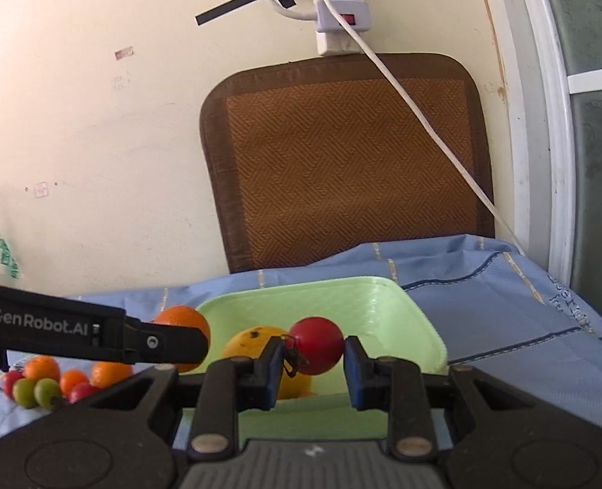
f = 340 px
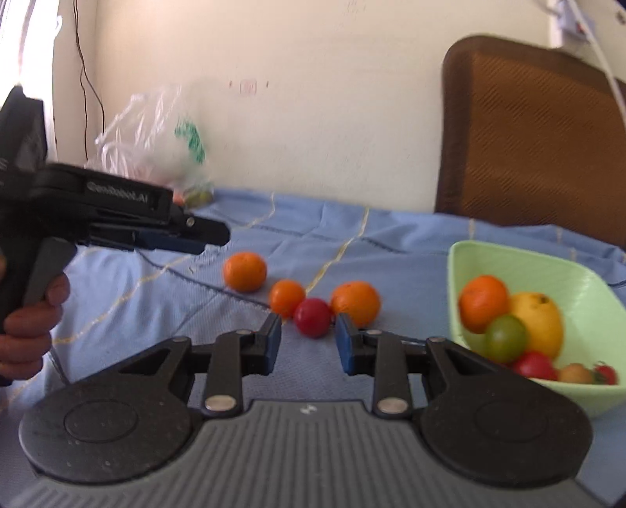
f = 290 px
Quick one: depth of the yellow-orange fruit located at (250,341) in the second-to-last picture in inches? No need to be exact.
8
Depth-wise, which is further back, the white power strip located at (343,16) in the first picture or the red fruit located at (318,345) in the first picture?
white power strip
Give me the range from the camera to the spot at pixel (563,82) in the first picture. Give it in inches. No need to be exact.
11
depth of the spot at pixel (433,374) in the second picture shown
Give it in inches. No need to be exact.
3
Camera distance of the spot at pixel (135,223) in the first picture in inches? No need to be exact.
18
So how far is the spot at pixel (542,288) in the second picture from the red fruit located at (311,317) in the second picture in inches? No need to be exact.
9
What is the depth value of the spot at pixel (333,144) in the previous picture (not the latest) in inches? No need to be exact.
17
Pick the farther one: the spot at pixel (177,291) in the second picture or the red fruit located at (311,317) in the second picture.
spot at pixel (177,291) in the second picture
